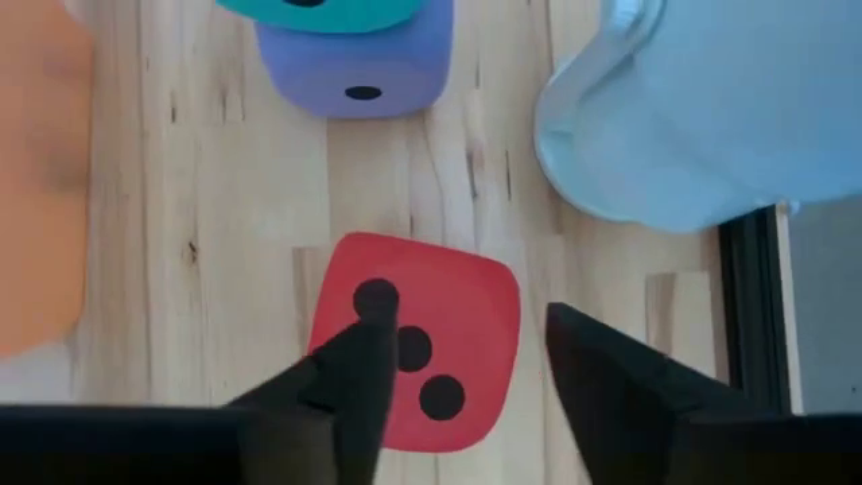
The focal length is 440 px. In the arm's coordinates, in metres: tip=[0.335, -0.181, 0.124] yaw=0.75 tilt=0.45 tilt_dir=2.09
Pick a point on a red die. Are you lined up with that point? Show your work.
Red die: at (438, 324)
Going straight down, the gripper lands at: (444, 306)
Offset right in the picture ~ -0.002 m
Offset up in the picture ~ -0.006 m
Picture right, in the arm's axes = (cos(yaw), sin(yaw)) = (cos(0.75), sin(0.75)) = (0.732, 0.682)
Picture up, in the arm's axes = (-sin(yaw), cos(yaw)) = (-0.682, 0.732)
Move = offset right * picture right + offset up * picture up = -0.002 * (0.732, 0.682) + (-0.006) * (-0.682, 0.732) = (0.003, -0.006) m
Goal = tip + move = (0.335, -0.181) + (0.003, -0.006) = (0.338, -0.187) m
Length of the move = sqrt(0.003**2 + (-0.006)**2) = 0.007 m
Lined up (within 0.02 m)? 0.007 < 0.02, so yes
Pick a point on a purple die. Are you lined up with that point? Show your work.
Purple die: at (358, 61)
Going straight down, the gripper lands at: (444, 306)
Offset right in the picture ~ -0.033 m
Offset up in the picture ~ 0.098 m
Picture right, in the arm's axes = (cos(yaw), sin(yaw)) = (cos(0.75), sin(0.75)) = (0.732, 0.682)
Picture up, in the arm's axes = (-sin(yaw), cos(yaw)) = (-0.682, 0.732)
Move = offset right * picture right + offset up * picture up = -0.033 * (0.732, 0.682) + 0.098 * (-0.682, 0.732) = (-0.091, 0.049) m
Goal = tip + move = (0.335, -0.181) + (-0.091, 0.049) = (0.244, -0.132) m
Length of the move = sqrt((-0.091)**2 + 0.049**2) = 0.103 m
Lined up (within 0.02 m)? 0.103 >= 0.02, so no
